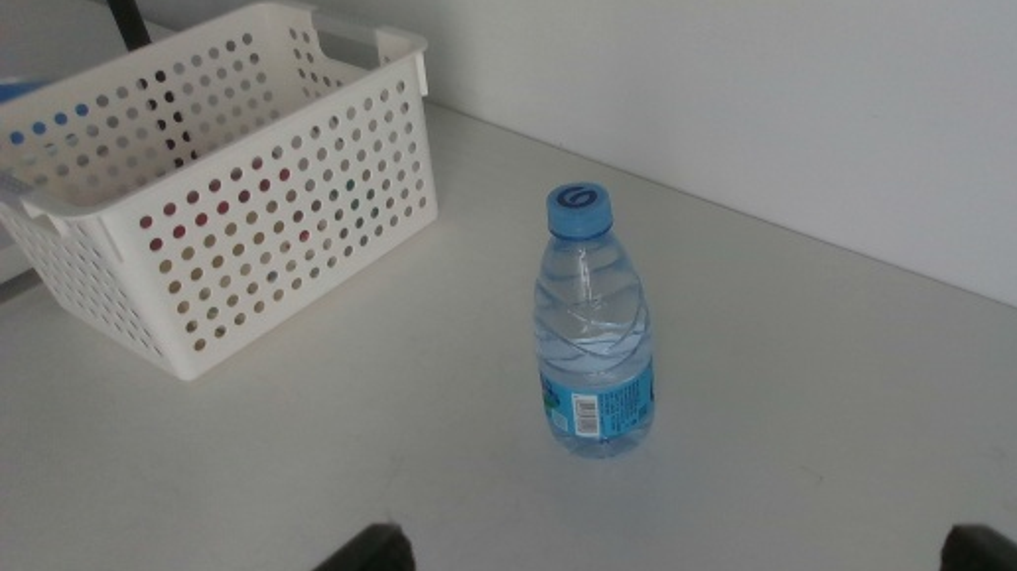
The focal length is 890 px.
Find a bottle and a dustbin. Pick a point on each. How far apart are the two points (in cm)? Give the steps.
Bottle: at (594, 333), depth: about 46.0 cm
Dustbin: at (219, 190), depth: about 53.9 cm
Gap across the image: about 24.4 cm
Depth gap = 53.9 - 46.0 = 7.9 cm
Total distance = sqrt(gap across the image^2 + depth gap^2) = sqrt(24.4^2 + 7.9^2) = 25.6 cm
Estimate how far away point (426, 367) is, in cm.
59.4
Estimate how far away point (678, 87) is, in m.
0.680
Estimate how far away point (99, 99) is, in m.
0.633
